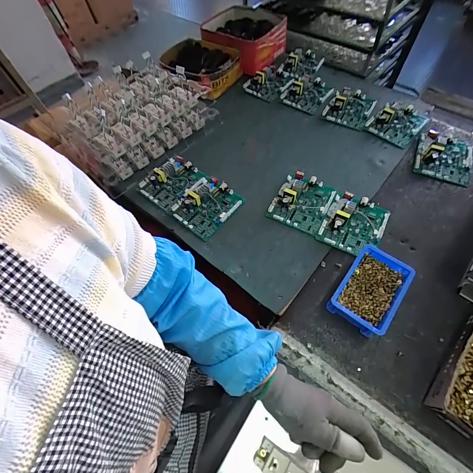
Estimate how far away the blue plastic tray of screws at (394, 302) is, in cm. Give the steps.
Endpoints: (405, 263), (360, 333)
Actual size ≈ 15.8 cm
Apparent size = √((405 - 360)² + (333 - 263)²) = 83 px
Focal length ≈ 260 px
Depth = focal length · actual size / apparent size = 260 · 15.8 / 83 = 49.5 cm
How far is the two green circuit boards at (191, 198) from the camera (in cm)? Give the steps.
Endpoints: (154, 167), (226, 221)
Actual size ≈ 22.1 cm
Apparent size = √((226 - 154)² + (221 - 167)²) = 90 px
Depth = focal length · actual size / apparent size = 260 · 22.1 / 90 = 63.8 cm
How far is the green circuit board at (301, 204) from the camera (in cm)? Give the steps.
Endpoints: (277, 193), (326, 217)
Actual size ≈ 13.0 cm
Apparent size = √((326 - 277)² + (217 - 193)²) = 55 px
Depth = focal length · actual size / apparent size = 260 · 13.0 / 55 = 61.5 cm
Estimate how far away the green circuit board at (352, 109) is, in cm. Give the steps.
Endpoints: (330, 99), (369, 117)
Actual size ≈ 12.2 cm
Apparent size = √((369 - 330)² + (117 - 99)²) = 43 px
Depth = focal length · actual size / apparent size = 260 · 12.2 / 43 = 73.8 cm
